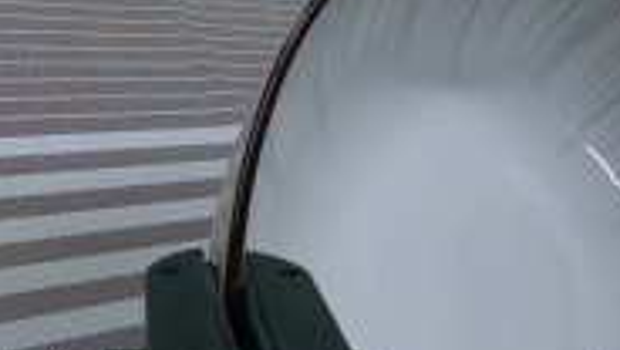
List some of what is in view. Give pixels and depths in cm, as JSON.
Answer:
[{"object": "plate", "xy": [530, 250], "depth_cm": 20.2}]

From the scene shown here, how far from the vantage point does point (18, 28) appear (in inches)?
13.92

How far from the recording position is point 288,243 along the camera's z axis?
0.152 meters

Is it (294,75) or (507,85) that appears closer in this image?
(294,75)

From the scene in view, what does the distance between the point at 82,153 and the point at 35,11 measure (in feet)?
0.349

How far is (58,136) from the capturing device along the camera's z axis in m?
0.309

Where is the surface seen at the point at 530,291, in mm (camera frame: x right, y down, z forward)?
(55, 31, 200)

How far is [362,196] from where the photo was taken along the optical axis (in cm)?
17.2

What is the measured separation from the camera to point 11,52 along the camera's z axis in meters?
0.336

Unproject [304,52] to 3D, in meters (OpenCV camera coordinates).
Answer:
(-0.002, -0.024, 0.152)

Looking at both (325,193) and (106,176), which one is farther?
(106,176)

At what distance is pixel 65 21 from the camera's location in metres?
0.376

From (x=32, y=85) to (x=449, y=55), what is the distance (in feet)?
0.689

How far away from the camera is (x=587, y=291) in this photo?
0.688 feet

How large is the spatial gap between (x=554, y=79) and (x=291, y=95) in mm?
87

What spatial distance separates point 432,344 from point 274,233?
2.13 inches

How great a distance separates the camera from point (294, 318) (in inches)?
3.46
